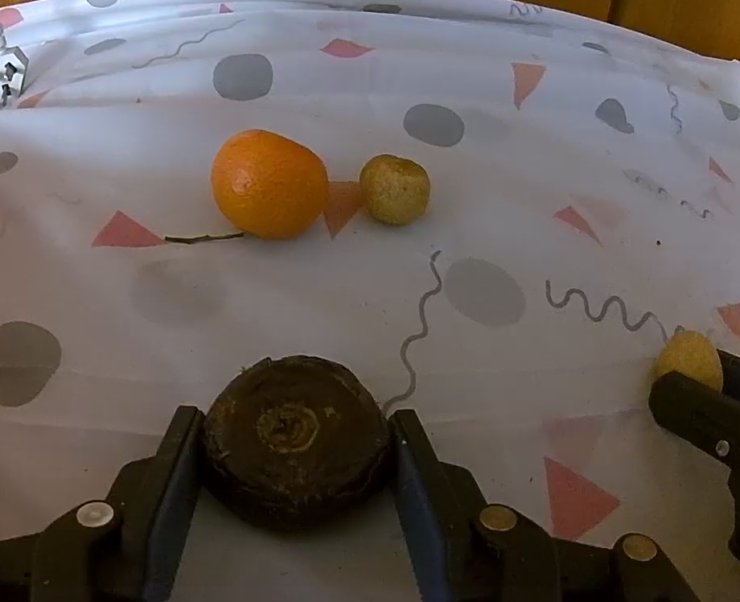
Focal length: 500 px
Give me the range from the camera to the point at (413, 400). [cm]
Answer: around 13.4 centimeters
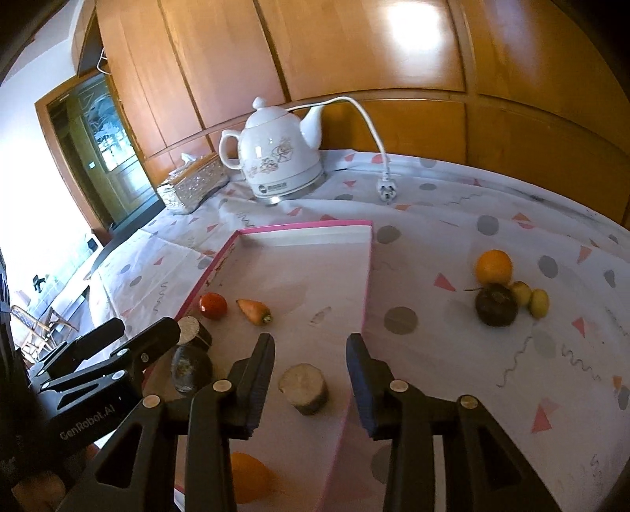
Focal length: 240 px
Give me the range from the camera to the point at (499, 367). [cm]
Answer: around 14.0 centimeters
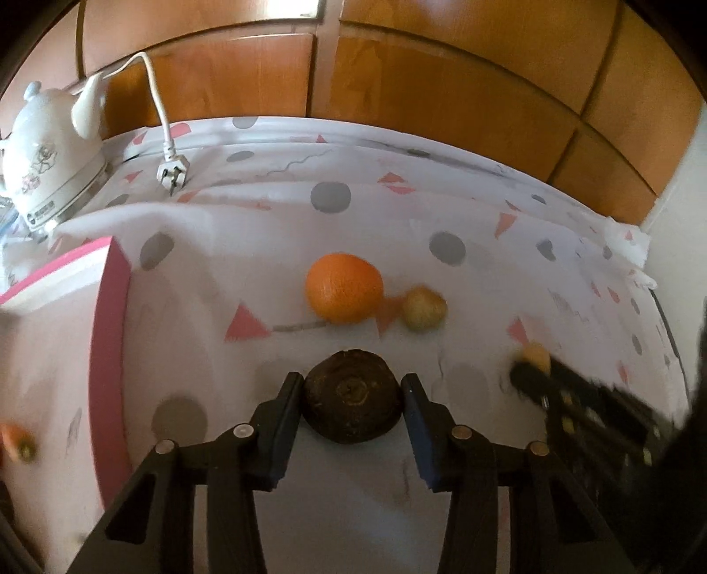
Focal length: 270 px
Give me the range from the camera to the point at (312, 365). [cm]
Answer: around 13.1 centimeters
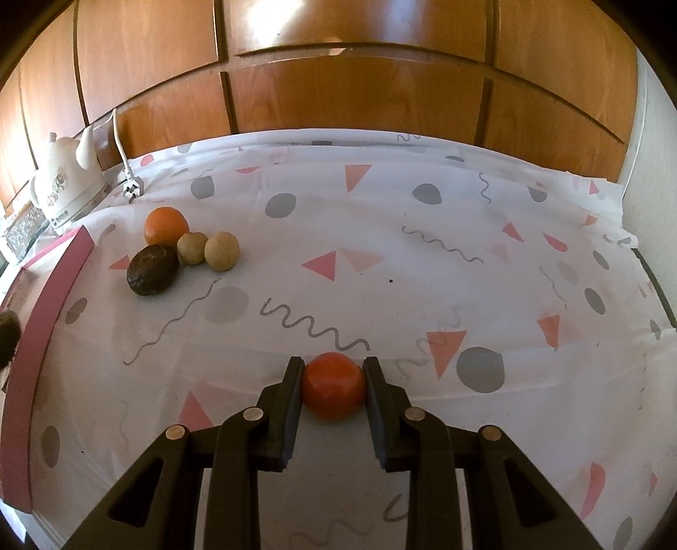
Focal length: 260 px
Give me the range from the camera to the point at (189, 387). [cm]
Answer: around 11.3 centimeters
